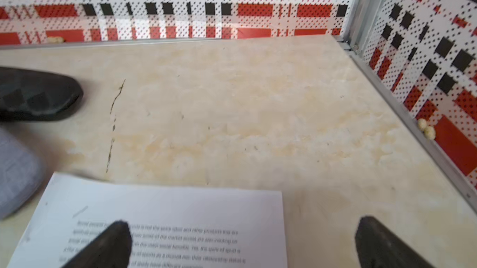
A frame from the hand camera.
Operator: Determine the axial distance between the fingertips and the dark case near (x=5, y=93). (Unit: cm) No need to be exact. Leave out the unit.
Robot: 18
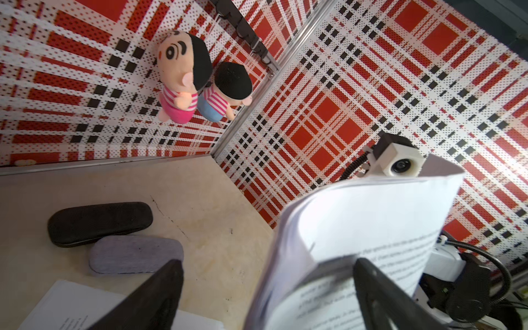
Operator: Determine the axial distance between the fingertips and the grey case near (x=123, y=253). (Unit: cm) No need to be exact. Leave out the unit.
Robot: 16
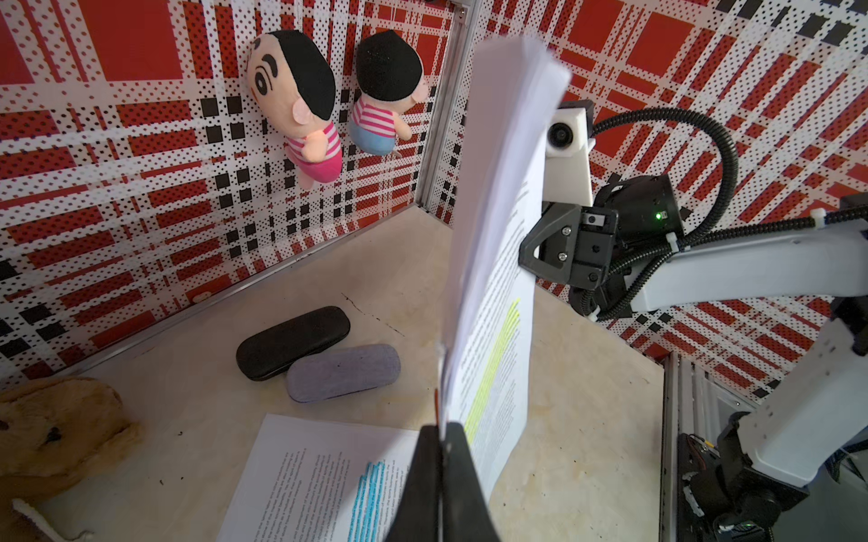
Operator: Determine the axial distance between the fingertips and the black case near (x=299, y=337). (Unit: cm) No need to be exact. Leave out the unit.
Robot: 30
